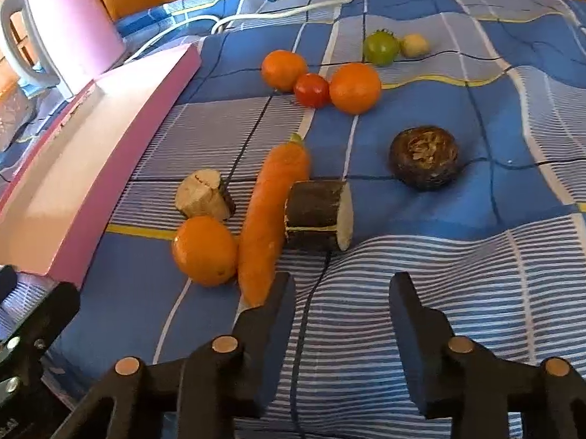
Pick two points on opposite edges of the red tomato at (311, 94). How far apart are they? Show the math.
Actual size ≈ 2.8 cm
Edges: (311, 73), (311, 108)
Apparent size = 108 - 73 = 35 px
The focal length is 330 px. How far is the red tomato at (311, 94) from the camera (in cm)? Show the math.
Distance from the camera = focal length · actual size / apparent size = 330 · 2.8 / 35 = 26.4 cm
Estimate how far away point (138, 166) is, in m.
0.243
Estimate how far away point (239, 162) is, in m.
0.227
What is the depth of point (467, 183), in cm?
18.0
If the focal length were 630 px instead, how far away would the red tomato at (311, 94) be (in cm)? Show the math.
Distance from the camera = focal length · actual size / apparent size = 630 · 2.8 / 35 = 50.4 cm
